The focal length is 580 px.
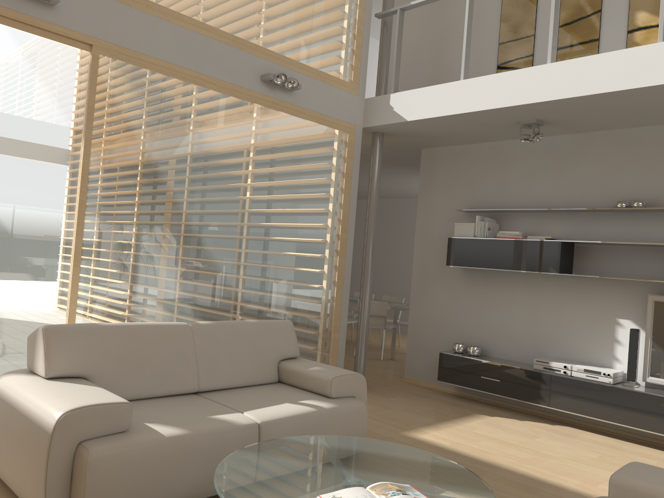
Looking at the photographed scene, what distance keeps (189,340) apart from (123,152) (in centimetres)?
150

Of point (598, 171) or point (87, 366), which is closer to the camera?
point (87, 366)

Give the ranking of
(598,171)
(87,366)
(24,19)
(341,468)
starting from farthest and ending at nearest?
(598,171) > (24,19) > (87,366) > (341,468)

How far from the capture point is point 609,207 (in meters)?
5.19

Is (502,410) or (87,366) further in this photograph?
(502,410)

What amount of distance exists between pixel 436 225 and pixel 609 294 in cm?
199

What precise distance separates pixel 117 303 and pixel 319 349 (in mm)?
2118

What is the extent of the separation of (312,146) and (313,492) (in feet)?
12.0

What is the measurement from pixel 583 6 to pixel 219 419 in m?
5.03

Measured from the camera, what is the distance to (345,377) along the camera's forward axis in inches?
148

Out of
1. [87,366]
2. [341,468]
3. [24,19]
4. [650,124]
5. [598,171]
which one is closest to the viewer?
[341,468]

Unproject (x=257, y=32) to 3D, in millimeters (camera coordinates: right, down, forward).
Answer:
(-634, -1852, 4909)

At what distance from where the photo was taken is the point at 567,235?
545cm

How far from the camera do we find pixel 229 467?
251 centimetres

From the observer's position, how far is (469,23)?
5186mm

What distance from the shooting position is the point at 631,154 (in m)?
5.10

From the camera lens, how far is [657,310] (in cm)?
478

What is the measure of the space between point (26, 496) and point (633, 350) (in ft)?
14.9

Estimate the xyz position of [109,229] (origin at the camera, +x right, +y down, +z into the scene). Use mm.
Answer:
(-1570, -140, 4064)

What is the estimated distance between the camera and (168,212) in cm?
438

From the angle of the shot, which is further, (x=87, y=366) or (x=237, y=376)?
(x=237, y=376)

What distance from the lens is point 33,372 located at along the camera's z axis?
310 cm

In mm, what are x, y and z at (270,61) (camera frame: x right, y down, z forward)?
(-535, -1639, 5021)
